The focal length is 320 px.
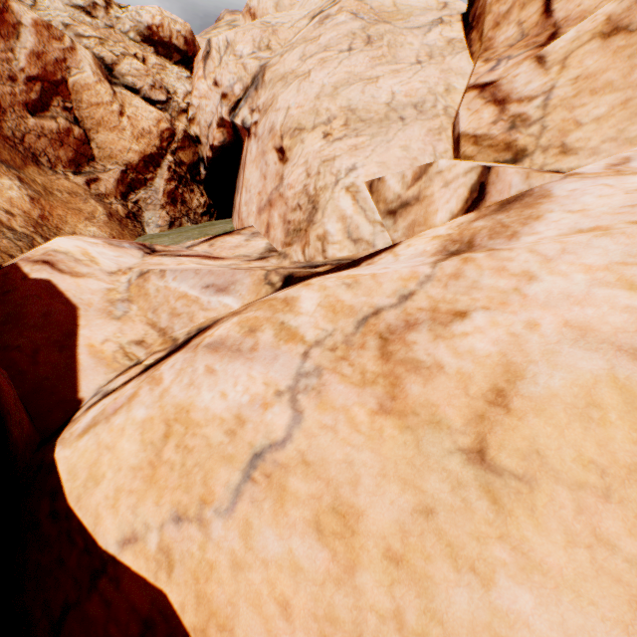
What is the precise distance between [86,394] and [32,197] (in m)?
9.56

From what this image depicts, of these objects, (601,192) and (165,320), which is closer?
(601,192)

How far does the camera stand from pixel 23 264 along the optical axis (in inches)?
297

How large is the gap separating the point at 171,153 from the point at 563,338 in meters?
18.5

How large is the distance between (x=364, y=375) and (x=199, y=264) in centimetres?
670

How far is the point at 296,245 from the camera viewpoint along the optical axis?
8203 mm

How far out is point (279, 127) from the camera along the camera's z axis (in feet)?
33.2

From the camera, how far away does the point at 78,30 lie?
13.9m

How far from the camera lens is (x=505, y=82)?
7105 mm

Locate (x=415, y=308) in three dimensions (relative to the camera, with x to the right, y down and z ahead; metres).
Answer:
(1.11, -0.12, 3.63)

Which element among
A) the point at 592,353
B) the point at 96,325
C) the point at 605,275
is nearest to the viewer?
the point at 592,353

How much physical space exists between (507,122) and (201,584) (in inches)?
355

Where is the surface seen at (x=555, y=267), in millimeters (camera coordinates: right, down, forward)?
(2333, -504, 3131)

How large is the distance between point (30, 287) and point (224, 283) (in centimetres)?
424

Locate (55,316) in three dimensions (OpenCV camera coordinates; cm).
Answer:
(-537, -5, 650)

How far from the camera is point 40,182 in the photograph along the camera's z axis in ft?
37.9

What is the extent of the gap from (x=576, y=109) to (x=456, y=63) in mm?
5977

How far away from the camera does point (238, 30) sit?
15281 mm

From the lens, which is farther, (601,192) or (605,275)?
(601,192)

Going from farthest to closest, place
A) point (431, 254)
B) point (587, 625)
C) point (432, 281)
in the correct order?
point (431, 254) > point (432, 281) > point (587, 625)

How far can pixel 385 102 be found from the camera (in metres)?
9.06

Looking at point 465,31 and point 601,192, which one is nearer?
point 601,192

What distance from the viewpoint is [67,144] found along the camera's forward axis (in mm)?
12938
